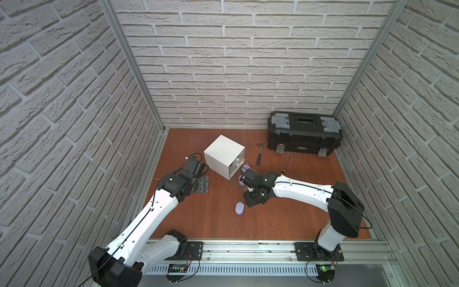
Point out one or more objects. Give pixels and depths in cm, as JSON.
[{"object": "steel claw hammer", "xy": [261, 145], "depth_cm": 112.0}, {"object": "black plastic toolbox", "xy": [289, 131], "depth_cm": 98.0}, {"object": "yellow black screwdriver", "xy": [289, 157], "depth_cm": 106.8}]
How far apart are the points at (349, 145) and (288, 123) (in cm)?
38.8
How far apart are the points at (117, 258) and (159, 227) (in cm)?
11.0
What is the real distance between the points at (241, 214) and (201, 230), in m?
0.198
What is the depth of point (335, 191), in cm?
48.5
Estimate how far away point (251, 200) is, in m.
0.751
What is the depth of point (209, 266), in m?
0.721
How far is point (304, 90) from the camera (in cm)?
103.7
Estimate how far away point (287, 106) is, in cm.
112.1
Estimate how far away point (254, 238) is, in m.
0.797
